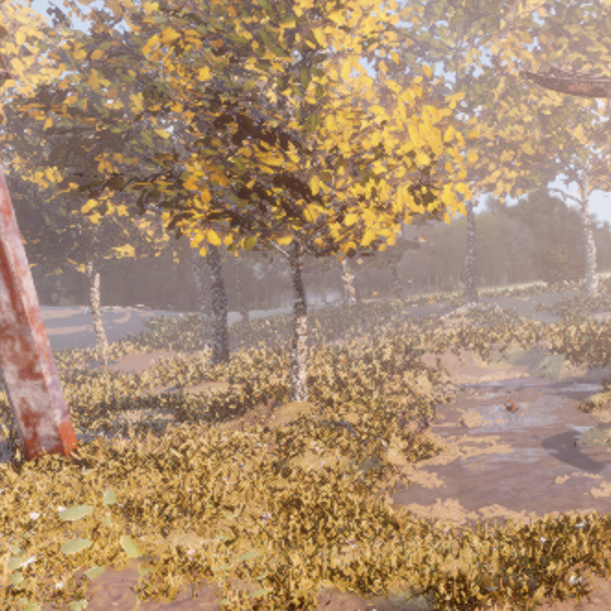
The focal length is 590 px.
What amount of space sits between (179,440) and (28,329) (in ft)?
21.3

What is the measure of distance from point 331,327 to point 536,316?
2369cm

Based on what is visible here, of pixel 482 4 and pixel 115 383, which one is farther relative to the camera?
pixel 482 4

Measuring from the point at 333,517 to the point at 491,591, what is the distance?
5494mm

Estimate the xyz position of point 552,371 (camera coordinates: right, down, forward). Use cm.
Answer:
(1493, 397, 3421)

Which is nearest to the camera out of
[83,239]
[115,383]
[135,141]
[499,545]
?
[499,545]

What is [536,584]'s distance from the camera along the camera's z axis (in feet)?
28.3

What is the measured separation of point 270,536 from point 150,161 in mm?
13275

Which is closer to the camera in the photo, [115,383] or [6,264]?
[6,264]

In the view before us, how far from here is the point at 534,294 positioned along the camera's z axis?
71403 mm

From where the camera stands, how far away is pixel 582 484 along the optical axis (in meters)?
14.9

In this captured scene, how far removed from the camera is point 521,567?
9.33 metres

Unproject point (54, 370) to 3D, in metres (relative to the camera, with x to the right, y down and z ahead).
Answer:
(-7.94, 2.08, 19.72)

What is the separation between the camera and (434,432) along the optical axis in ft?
74.5

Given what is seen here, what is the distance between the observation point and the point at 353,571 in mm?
10286

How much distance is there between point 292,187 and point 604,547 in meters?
11.9

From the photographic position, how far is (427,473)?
57.1 feet

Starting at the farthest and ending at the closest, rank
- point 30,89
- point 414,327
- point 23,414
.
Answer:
point 30,89, point 414,327, point 23,414

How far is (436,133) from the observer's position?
1874cm

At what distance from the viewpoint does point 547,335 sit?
41447 mm

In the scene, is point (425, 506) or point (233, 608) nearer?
point (233, 608)

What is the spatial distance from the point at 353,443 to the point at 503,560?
930 centimetres

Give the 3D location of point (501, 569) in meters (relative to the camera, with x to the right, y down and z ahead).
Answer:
(3.22, 4.30, 9.35)
